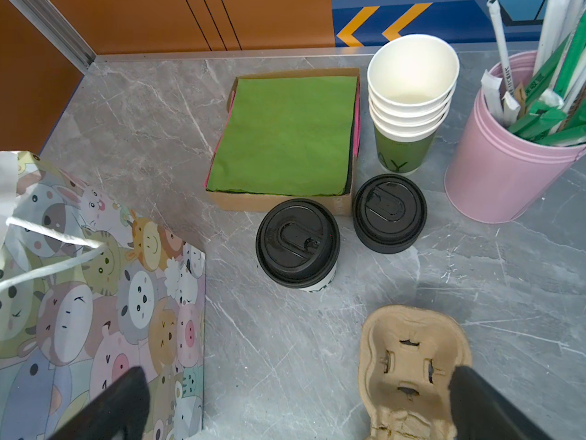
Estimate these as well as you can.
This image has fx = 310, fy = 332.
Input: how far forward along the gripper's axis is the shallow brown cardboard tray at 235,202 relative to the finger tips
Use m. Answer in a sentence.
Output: Along the gripper's pointing direction, the shallow brown cardboard tray at 235,202 lies ahead of the fingertips by 0.341 m.
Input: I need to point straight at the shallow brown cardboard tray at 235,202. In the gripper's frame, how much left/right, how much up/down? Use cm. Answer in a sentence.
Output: The sideways and vertical offset from the gripper's axis to the shallow brown cardboard tray at 235,202 is 9.7 cm to the left and 10.4 cm down.
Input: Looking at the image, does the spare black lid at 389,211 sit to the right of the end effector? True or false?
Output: true
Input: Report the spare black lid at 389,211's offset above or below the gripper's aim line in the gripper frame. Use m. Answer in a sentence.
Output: The up/down move of the end effector in its own frame that lines it up with the spare black lid at 389,211 is 0.080 m down.
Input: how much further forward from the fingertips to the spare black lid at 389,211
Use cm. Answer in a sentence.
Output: Along the gripper's pointing direction, the spare black lid at 389,211 lies ahead of the fingertips by 26.8 cm.
